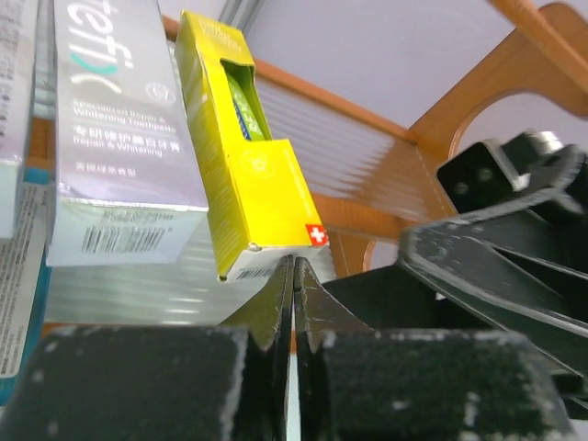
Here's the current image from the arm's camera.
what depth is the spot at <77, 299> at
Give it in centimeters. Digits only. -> 25.5
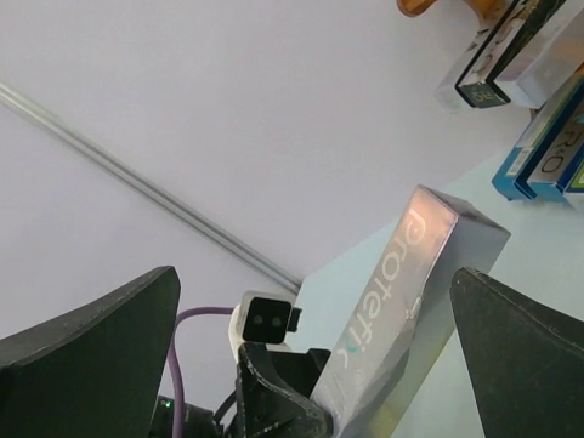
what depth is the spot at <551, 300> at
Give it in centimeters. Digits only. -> 49.3
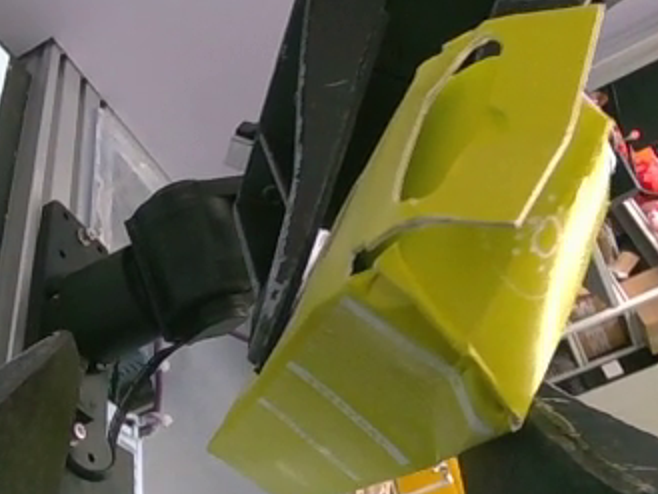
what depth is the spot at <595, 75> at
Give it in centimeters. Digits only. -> 80.8
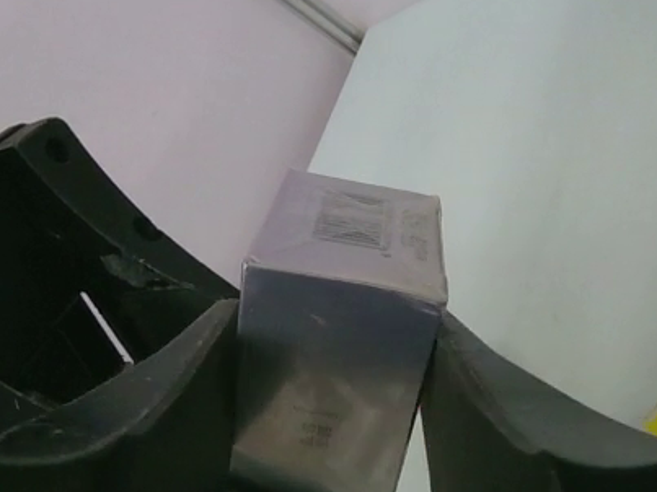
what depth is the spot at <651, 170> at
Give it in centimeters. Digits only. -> 44.2
